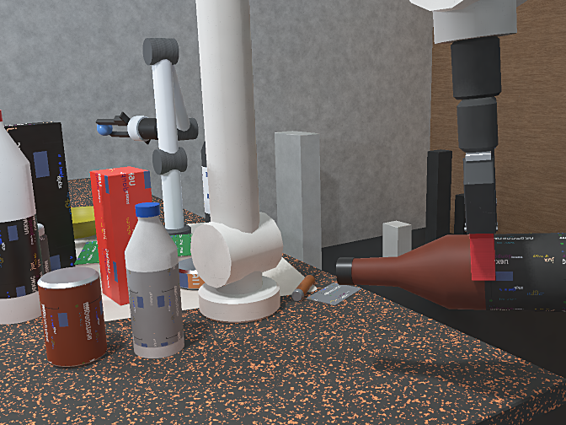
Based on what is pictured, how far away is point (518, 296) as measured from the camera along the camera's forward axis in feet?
1.802

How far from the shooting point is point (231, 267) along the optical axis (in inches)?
31.58

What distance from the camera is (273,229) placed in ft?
2.828

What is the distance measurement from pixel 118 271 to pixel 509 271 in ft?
1.925

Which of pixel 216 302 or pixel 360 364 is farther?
pixel 216 302

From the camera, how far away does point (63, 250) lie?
1.091m

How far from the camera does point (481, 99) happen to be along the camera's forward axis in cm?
52.1

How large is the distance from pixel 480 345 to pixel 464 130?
342mm

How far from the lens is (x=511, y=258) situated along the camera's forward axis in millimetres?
549

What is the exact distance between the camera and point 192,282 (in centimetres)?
96.1

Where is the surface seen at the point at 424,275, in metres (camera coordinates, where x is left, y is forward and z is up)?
(-0.141, 0.582, -0.063)

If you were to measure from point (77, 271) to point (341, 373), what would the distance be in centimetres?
35.4

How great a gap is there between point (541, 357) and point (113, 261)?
91.80 inches

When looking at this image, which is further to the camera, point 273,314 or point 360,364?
point 273,314

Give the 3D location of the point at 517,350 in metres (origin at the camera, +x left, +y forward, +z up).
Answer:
(-1.089, 2.718, -0.641)

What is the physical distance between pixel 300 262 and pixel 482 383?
0.497 m

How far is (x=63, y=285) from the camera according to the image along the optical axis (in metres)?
0.685

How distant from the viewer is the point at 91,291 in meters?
0.705

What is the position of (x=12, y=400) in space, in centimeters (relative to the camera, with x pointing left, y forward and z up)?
(30.3, 63.8, -21.0)

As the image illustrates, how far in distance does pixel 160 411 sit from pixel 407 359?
30.0 centimetres
